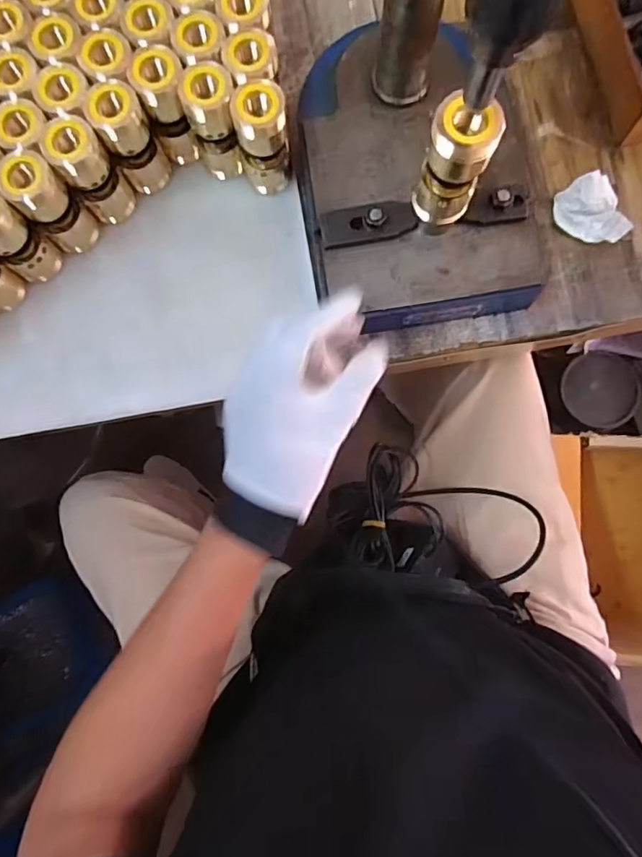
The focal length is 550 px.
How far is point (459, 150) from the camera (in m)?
0.352
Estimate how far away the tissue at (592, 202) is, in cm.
46.4
